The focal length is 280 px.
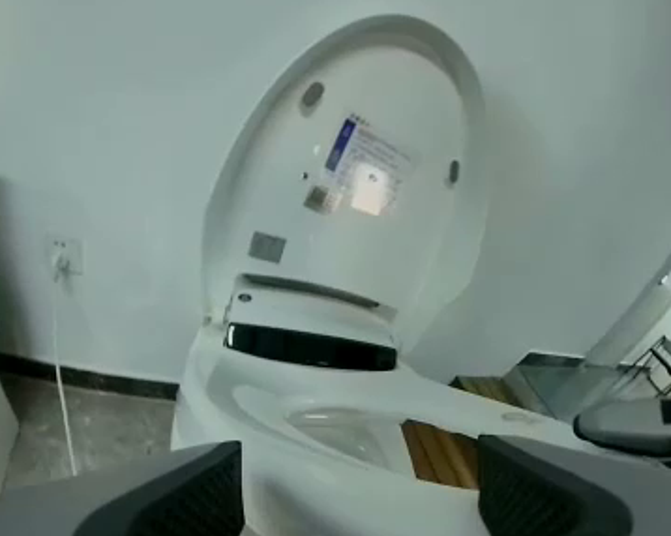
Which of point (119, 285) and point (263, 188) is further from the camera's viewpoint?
point (119, 285)

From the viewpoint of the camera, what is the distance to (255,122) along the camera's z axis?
0.36 metres

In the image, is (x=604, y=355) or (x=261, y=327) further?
(x=604, y=355)

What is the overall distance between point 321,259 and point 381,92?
279 millimetres

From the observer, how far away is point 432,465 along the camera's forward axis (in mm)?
756

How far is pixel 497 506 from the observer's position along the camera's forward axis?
0.187 ft

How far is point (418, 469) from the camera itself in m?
0.73

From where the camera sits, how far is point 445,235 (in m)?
0.51

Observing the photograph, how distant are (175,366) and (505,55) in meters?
1.04

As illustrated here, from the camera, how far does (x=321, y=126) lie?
40.2 centimetres

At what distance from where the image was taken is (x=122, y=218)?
47.6 cm

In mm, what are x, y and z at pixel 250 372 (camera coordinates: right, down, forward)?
(-121, 143, 375)

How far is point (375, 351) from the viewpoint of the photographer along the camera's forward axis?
48.8 cm

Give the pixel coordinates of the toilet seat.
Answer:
[328, 463]

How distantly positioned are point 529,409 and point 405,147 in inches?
48.72

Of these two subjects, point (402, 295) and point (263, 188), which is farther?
point (402, 295)

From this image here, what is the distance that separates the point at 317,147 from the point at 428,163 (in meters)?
0.19

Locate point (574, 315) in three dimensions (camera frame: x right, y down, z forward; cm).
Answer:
(111.1, 19.6, 105.3)
